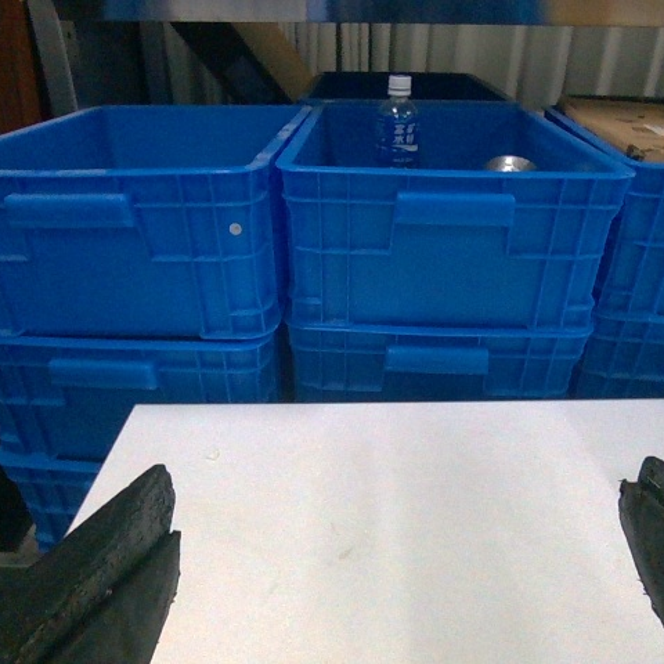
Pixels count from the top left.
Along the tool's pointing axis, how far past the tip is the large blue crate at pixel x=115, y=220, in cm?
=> It's 37.7 centimetres.
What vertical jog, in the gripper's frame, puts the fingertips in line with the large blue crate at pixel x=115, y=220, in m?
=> It's 0.076 metres down.
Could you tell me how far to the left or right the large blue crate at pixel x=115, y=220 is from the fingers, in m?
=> 0.206 metres to the left, more or less.
